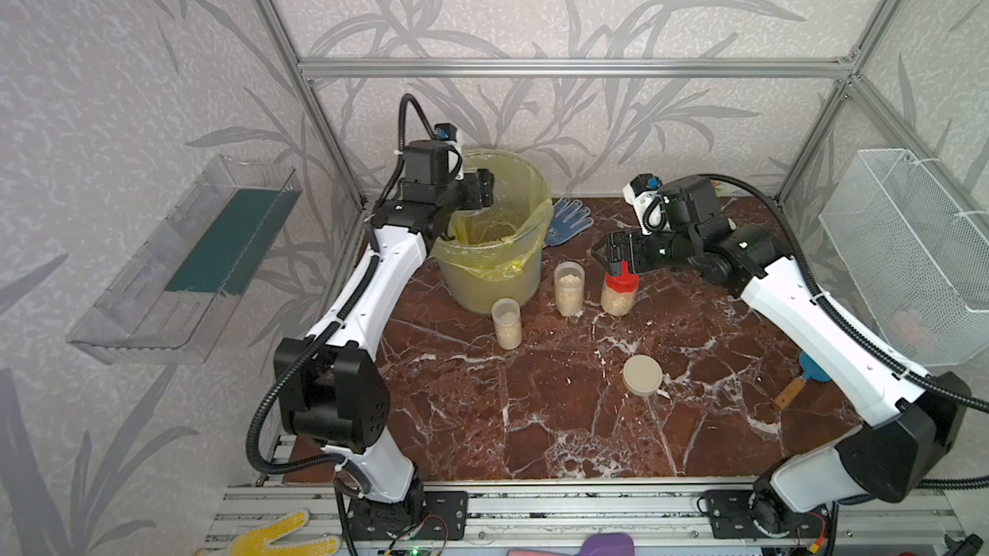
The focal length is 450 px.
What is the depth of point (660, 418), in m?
0.857
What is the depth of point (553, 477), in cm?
79.6
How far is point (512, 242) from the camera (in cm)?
77.0
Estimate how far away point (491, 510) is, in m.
0.770
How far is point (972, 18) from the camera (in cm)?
71.8
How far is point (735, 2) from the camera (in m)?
0.878
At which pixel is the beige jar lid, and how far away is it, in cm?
(642, 375), 89.6 cm
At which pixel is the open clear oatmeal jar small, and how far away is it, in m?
(508, 322), 0.874 m
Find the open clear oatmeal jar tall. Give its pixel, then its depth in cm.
(569, 275), 97.9 cm
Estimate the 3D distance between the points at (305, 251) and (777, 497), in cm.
103.3
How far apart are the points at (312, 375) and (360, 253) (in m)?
0.669
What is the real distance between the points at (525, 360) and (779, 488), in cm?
49.6
